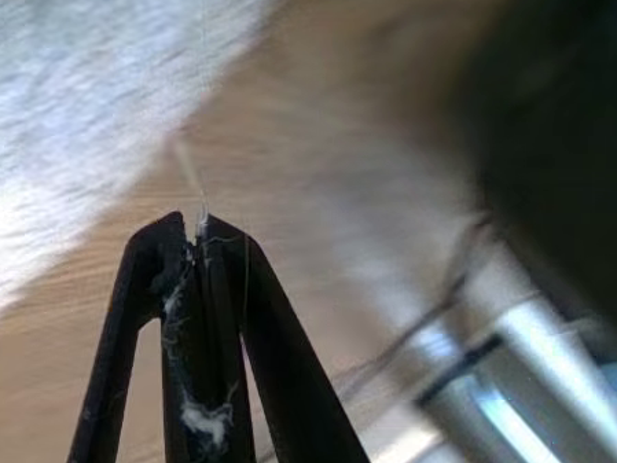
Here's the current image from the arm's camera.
What distance is the surface at (256, 88) from the camera at, in centimeters? Digits only.
31
From the camera, how far is the surface at (324, 182), in centimeters? Digits only.
43
When you look at this photo, can you tell me which of the two, the surface at (87, 280) or the surface at (333, 245), is positioned farther away from the camera that took it?
surface at (333, 245)
How far is the surface at (342, 46) from where the picture was taken, in centimeters? Digits only.
34
